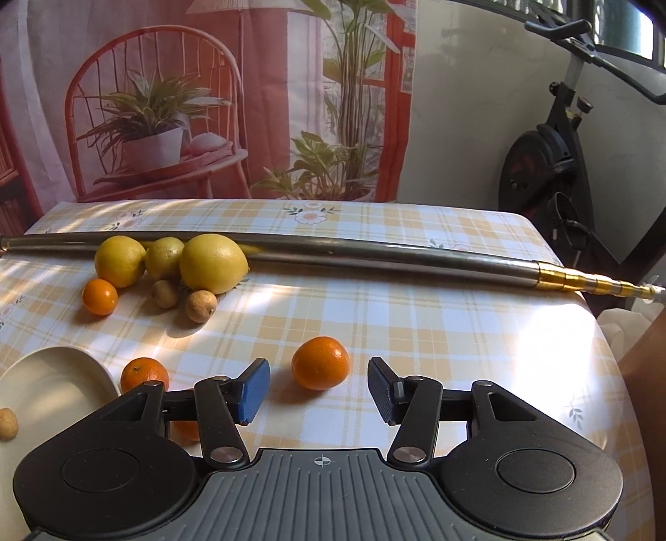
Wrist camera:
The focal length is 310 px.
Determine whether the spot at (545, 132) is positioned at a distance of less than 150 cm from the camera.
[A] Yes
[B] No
A
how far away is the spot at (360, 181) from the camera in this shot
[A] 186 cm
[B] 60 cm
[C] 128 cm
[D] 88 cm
D
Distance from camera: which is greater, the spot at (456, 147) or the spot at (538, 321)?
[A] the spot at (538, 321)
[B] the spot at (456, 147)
B
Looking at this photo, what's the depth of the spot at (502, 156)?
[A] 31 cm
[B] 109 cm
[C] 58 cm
B
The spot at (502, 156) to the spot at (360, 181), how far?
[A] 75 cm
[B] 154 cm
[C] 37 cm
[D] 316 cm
A
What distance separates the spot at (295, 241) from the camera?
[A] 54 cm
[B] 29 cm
B
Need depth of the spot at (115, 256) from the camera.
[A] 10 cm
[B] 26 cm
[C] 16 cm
B
